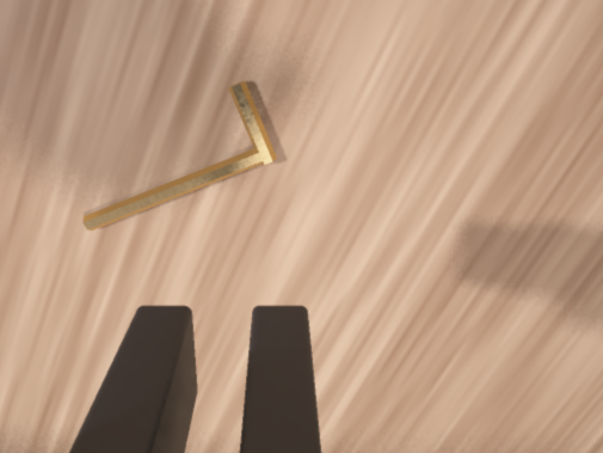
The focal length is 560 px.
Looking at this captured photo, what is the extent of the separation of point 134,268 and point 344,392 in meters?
0.101

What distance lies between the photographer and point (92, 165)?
0.646 feet

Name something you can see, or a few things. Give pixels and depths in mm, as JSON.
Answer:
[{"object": "hex key", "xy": [202, 176], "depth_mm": 194}]

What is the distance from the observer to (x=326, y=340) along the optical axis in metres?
0.225

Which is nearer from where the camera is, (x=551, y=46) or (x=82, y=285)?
(x=551, y=46)

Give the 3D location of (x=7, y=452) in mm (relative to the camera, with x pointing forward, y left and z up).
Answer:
(244, 132, -102)

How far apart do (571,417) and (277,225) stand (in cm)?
15.3

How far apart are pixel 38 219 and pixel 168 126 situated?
6.2cm

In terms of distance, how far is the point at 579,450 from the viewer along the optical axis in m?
0.248

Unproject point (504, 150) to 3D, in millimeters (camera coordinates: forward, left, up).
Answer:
(198, -70, 26)

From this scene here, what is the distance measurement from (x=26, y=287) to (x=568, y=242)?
0.207 metres

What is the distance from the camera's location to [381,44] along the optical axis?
185 millimetres

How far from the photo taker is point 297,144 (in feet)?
0.643

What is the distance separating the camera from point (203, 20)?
0.593 ft

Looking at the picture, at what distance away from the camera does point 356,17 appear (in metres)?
0.181

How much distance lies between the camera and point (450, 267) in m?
0.214
